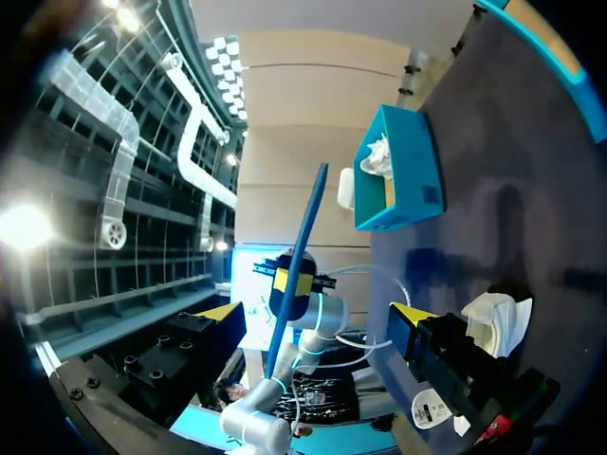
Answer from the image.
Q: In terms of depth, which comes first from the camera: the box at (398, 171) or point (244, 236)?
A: the box at (398, 171)
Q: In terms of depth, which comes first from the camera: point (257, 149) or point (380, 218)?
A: point (380, 218)
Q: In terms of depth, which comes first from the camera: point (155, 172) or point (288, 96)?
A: point (288, 96)
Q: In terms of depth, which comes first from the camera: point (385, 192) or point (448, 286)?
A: point (448, 286)
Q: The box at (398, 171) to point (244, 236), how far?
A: 1.94 m
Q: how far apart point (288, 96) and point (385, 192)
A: 1.78 m
